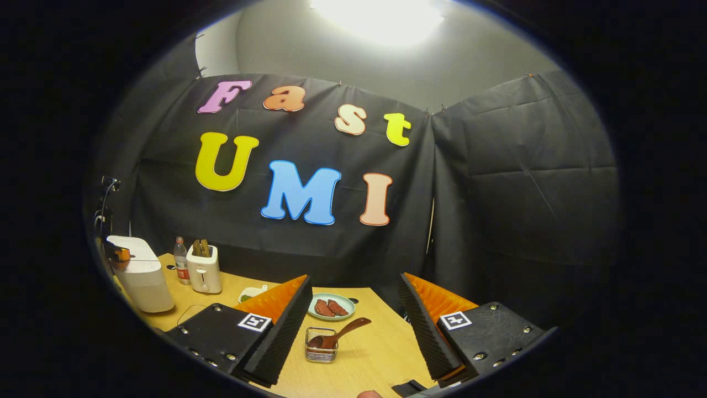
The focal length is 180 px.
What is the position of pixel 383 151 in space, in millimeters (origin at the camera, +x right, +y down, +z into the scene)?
(164, -320, 956)

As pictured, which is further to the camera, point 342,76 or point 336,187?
point 342,76

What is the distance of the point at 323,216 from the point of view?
2.658 ft

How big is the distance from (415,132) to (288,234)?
1.031 m

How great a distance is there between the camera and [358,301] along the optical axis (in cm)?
62.9

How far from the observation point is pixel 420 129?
1084 mm

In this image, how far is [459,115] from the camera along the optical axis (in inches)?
35.21

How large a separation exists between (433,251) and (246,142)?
1.143 meters

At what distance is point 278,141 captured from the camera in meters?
0.757

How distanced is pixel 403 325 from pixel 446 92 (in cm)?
203.3

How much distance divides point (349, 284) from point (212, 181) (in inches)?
34.41

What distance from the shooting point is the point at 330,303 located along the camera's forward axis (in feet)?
1.816

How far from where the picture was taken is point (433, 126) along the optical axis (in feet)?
3.657

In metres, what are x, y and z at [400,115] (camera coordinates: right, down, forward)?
(0.308, -0.659, 1.046)

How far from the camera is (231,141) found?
26.07 inches

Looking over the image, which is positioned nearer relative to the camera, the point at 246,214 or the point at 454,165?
the point at 246,214

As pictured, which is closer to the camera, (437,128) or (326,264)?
(326,264)
